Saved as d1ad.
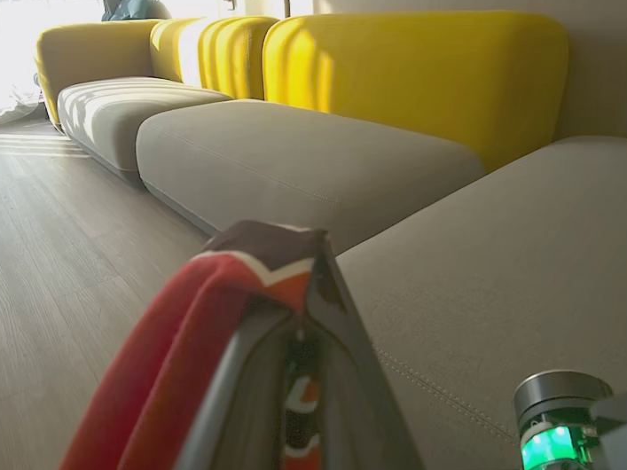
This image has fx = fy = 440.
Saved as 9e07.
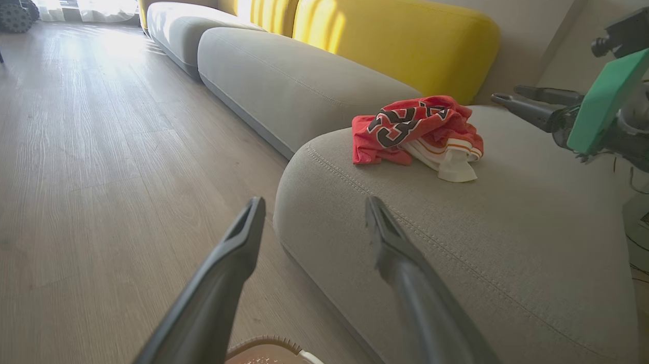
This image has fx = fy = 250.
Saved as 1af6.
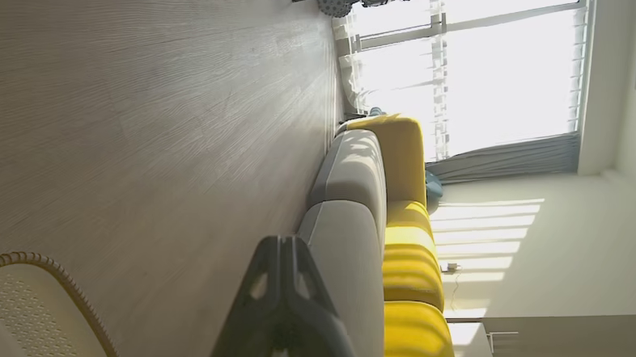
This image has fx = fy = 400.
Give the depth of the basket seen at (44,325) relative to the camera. Roughly 0.41 meters.
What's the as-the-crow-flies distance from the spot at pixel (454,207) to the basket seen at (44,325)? 3.61 meters
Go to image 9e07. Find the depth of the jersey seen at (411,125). Somewhere near 0.37 meters.
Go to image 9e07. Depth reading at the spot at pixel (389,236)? The depth is 0.09 meters.
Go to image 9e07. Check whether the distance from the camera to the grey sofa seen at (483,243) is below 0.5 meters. yes
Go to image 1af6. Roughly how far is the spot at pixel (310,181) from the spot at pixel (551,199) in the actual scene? Best guess: 2.58 meters.
